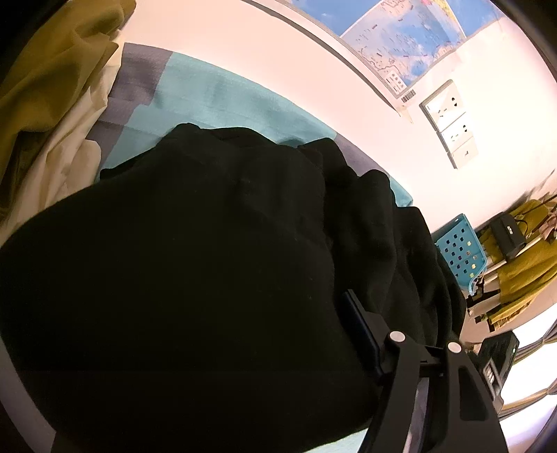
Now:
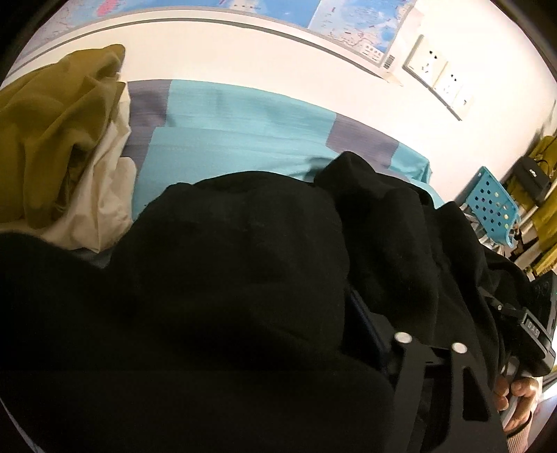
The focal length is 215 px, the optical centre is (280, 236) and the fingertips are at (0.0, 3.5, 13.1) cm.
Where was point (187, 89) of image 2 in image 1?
[187, 67]
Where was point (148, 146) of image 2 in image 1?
[122, 128]
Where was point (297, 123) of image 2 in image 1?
[294, 135]
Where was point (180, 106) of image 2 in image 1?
[173, 84]
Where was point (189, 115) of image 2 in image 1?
[181, 97]
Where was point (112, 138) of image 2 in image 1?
[82, 113]
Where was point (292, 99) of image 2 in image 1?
[298, 108]
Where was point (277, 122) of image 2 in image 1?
[275, 128]
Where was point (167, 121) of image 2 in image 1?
[154, 99]
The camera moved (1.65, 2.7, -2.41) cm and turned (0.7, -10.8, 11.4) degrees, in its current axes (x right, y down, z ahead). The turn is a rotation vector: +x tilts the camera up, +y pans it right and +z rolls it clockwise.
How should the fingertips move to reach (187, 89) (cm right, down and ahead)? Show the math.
Match in image 1: (187, 67)
Lens distortion: too large to triangulate
Depth by eye ≈ 19.9 cm
Right of the camera ≈ -11.4 cm
Down from the camera ≈ -18.0 cm
Offset = (right, down, depth) - fingertips = (-11.4, -18.0, 19.9) - (0.0, 3.5, 13.1) = (-11.4, -21.5, 6.8) cm
Between the fingers? no
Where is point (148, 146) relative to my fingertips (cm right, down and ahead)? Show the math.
Match in image 1: (122, 128)
Lens distortion: too large to triangulate
Depth by eye ≈ 17.6 cm
Right of the camera ≈ -13.6 cm
Down from the camera ≈ -9.3 cm
Offset = (right, down, depth) - fingertips = (-13.6, -9.3, 17.6) - (0.0, 3.5, 13.1) = (-13.6, -12.8, 4.5) cm
Between the fingers? no
